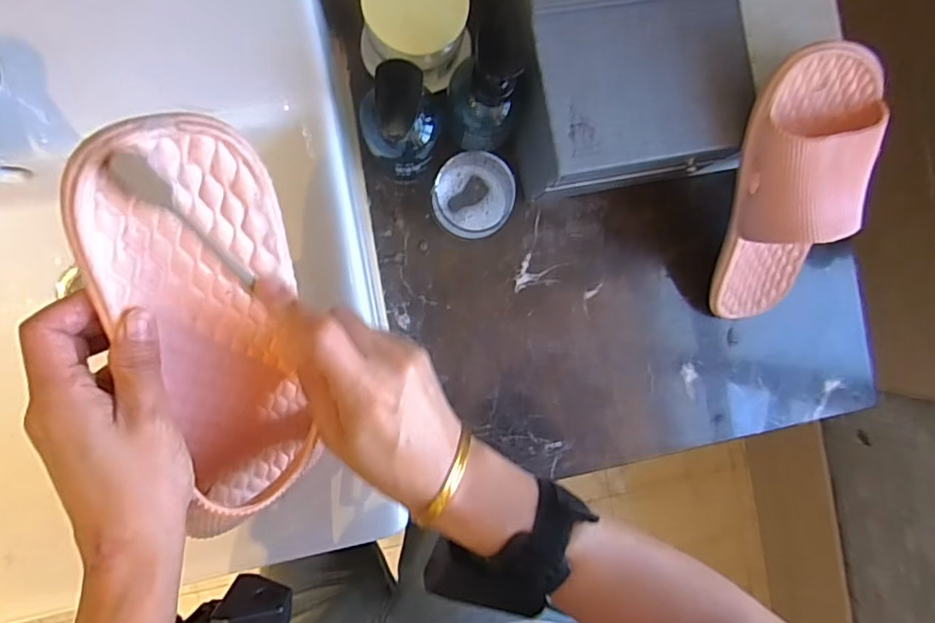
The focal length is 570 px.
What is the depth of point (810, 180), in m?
0.436
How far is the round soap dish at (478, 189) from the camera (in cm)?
53.7
